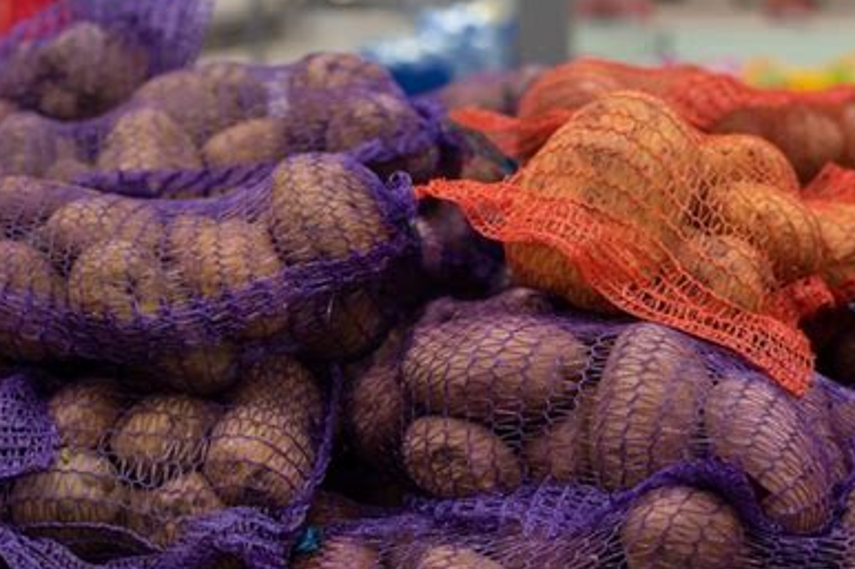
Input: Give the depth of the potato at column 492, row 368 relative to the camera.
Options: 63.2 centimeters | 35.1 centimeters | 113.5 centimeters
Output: 113.5 centimeters
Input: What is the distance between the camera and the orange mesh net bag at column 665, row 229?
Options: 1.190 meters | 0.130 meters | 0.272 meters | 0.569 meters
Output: 1.190 meters
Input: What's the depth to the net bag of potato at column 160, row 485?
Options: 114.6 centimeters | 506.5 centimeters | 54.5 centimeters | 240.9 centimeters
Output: 114.6 centimeters
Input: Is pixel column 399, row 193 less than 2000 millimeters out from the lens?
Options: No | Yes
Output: Yes
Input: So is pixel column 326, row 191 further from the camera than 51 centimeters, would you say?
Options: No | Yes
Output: Yes
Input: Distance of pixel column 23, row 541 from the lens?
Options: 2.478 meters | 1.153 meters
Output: 1.153 meters
